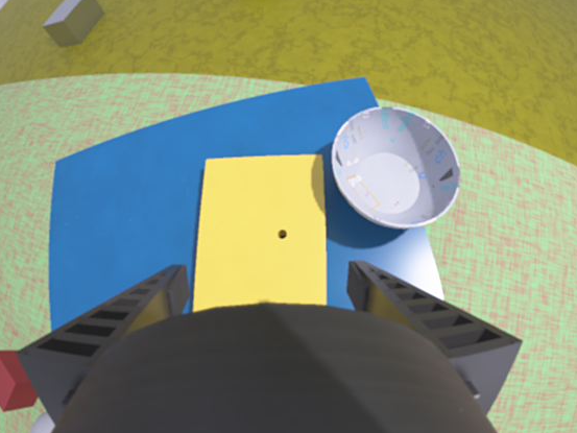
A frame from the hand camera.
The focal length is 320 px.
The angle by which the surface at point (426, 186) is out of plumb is 43°.
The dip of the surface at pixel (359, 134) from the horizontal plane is 61°.
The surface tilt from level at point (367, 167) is 0°.
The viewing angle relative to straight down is 19°.
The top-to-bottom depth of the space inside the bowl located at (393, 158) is 36 mm.
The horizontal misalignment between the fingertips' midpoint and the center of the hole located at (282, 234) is 44 mm.
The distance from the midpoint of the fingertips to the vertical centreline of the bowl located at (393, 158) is 122 mm.
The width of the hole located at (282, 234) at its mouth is 7 mm.
